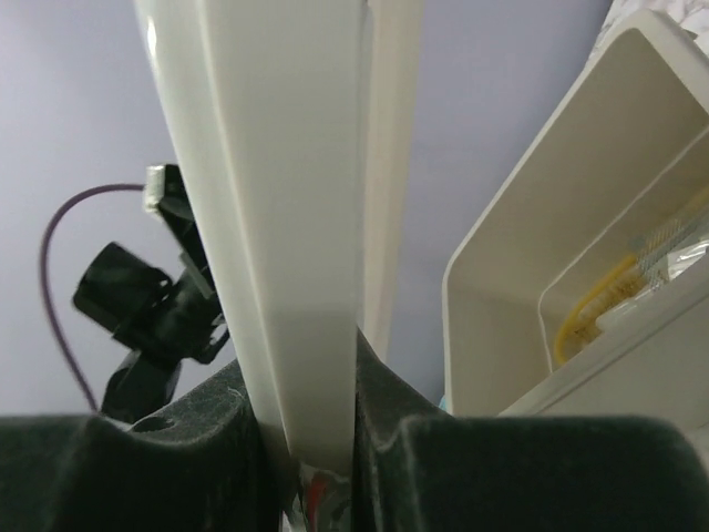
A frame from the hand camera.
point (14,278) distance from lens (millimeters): 714
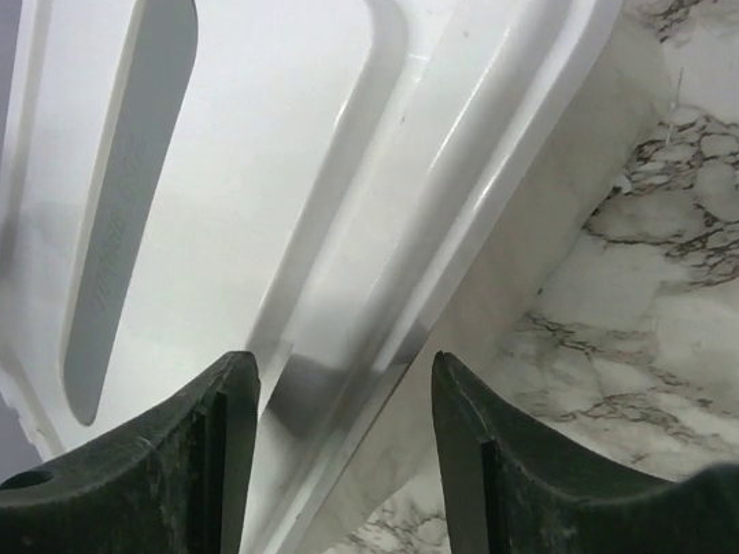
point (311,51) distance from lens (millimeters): 128
